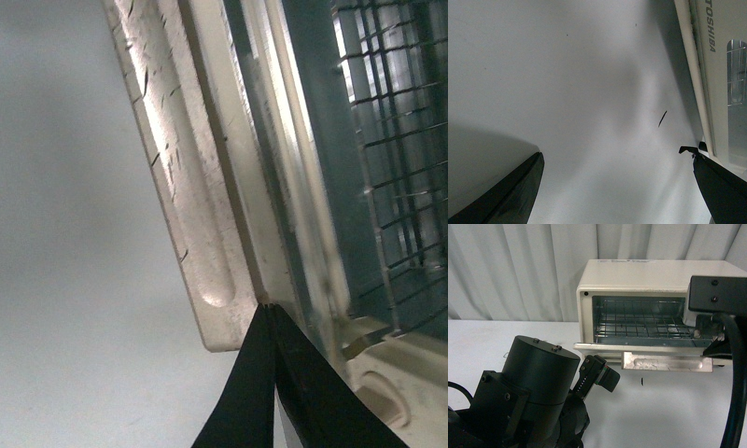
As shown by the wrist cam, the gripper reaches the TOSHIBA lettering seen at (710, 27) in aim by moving up.
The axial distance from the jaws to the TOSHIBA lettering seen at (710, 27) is 6.0 cm.
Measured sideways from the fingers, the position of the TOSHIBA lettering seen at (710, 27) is 6.8 cm right.
